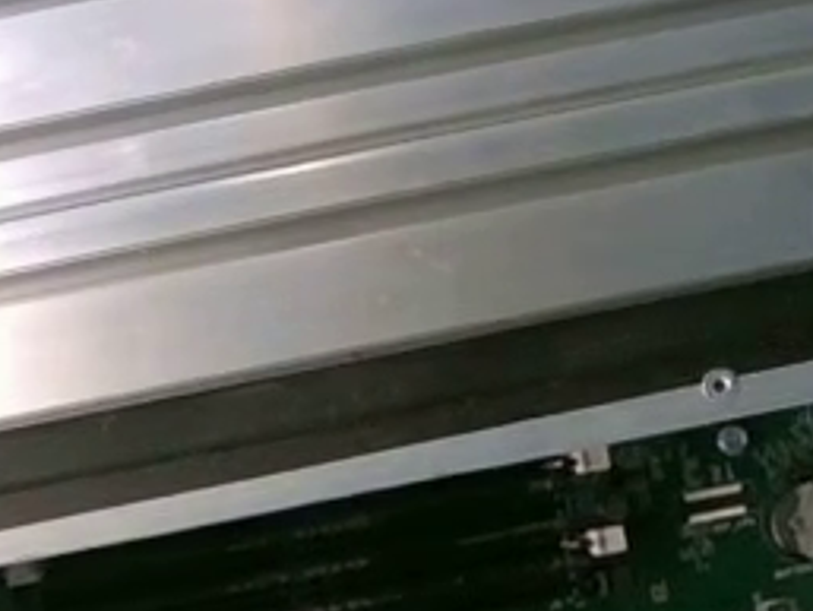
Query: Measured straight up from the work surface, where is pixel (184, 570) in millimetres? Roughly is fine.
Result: 20mm
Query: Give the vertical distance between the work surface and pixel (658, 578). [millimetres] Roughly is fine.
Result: 17mm
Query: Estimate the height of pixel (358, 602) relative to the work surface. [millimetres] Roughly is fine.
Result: 20mm
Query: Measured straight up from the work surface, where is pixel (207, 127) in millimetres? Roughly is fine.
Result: 0mm
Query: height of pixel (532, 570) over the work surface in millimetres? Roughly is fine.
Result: 21mm
